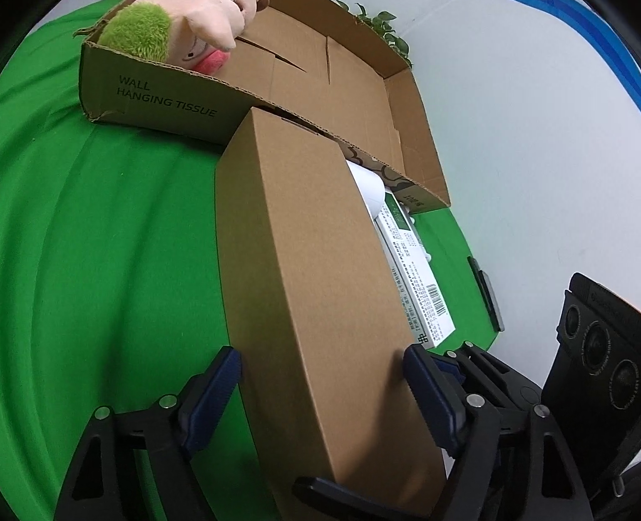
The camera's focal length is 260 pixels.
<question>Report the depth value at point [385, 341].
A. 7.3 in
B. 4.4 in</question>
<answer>B.</answer>
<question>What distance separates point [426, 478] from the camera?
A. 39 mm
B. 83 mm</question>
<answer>B.</answer>
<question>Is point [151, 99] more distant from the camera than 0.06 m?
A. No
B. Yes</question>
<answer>B.</answer>
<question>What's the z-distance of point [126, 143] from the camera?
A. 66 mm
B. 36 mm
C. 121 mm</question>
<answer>C.</answer>
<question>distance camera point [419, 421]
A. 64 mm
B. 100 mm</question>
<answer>B.</answer>
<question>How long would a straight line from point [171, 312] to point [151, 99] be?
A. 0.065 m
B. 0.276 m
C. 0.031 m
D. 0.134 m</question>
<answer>D.</answer>
